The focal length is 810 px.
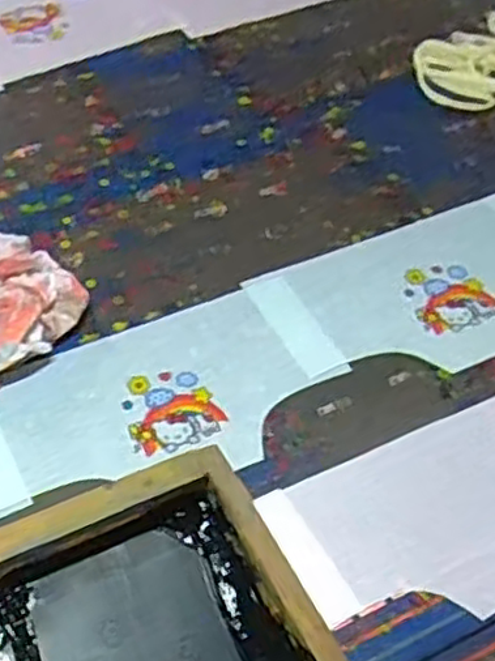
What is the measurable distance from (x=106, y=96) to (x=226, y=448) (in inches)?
18.04

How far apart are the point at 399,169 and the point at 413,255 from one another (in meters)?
0.126

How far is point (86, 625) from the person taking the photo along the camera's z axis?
51.1cm

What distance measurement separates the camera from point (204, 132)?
88.3 cm

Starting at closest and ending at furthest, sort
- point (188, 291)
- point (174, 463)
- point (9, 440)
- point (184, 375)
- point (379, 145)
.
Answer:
1. point (174, 463)
2. point (9, 440)
3. point (184, 375)
4. point (188, 291)
5. point (379, 145)

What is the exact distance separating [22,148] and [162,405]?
13.89 inches

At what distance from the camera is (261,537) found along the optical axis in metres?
0.541

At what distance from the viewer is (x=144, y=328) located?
71.3cm

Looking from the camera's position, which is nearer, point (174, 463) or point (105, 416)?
point (174, 463)

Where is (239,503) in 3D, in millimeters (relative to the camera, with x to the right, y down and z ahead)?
(-5, 120, 550)

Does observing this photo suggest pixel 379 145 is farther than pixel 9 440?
Yes

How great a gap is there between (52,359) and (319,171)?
13.95 inches

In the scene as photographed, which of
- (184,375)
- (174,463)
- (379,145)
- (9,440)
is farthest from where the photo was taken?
(379,145)

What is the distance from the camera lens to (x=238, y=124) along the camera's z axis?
2.977 ft

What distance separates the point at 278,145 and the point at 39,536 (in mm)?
520

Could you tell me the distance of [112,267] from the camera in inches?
30.05

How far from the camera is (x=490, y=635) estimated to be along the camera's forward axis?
57.0 centimetres

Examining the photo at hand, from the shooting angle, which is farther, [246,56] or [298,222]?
[246,56]

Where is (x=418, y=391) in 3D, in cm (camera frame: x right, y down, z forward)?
(14.3, 5.4, 70.4)

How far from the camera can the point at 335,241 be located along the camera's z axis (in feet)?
2.691

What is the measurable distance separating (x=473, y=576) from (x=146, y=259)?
0.402 m

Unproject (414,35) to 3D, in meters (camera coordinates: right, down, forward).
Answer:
(0.190, -0.336, 1.053)

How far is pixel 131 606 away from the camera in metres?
0.526
